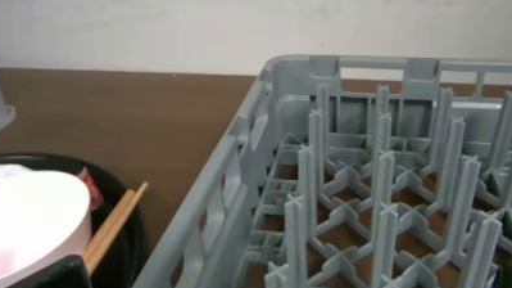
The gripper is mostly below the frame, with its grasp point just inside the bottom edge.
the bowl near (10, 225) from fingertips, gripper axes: Left: 228 mm, down: 146 mm, forward: 203 mm
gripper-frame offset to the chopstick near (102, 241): Left: 138 mm, down: 136 mm, forward: 174 mm
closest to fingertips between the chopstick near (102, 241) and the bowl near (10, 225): The chopstick
